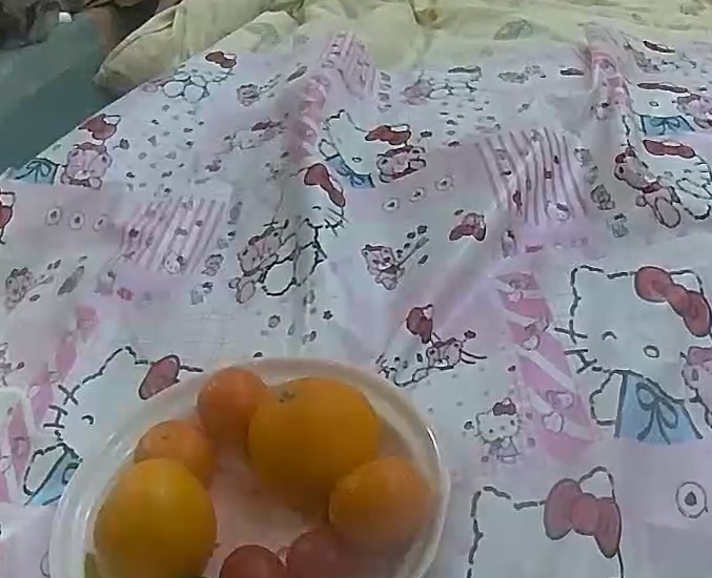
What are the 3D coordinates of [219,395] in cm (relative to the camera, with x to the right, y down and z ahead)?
(-7.1, 5.4, 32.8)

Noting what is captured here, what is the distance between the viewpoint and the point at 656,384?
0.301 metres

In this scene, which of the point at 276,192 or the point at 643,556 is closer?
the point at 643,556

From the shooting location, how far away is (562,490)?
10.50 inches

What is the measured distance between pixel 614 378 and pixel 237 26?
835mm

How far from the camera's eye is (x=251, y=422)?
306 mm

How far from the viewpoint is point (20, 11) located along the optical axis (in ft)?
2.067

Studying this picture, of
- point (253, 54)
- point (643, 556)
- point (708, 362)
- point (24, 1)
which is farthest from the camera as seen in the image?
point (253, 54)

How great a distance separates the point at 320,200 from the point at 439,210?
8.8 centimetres

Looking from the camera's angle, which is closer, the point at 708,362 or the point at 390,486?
the point at 390,486

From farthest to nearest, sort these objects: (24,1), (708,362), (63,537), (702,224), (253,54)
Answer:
(253,54) → (24,1) → (702,224) → (708,362) → (63,537)

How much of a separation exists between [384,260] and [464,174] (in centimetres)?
10.1

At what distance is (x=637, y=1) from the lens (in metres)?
1.011

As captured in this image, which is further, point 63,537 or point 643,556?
point 63,537

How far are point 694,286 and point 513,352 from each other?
121 millimetres

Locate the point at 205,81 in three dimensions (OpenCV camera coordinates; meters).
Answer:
(-0.170, -0.248, 0.721)

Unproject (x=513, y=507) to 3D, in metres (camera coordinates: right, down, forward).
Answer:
(0.071, 0.094, 0.269)

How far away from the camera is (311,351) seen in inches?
15.07

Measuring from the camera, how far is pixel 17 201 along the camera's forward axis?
531mm

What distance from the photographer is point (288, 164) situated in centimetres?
55.2

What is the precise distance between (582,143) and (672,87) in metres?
0.171

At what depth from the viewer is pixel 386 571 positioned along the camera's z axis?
25.4 cm

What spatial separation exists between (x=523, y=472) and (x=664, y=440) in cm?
7.3
